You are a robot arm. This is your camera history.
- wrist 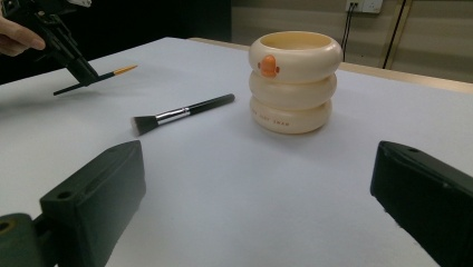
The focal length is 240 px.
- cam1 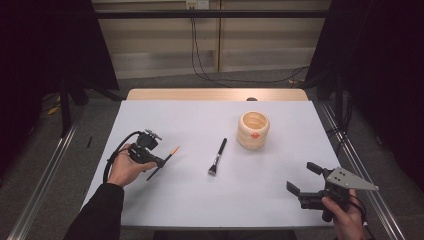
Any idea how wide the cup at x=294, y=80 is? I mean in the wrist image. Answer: 9.7 cm
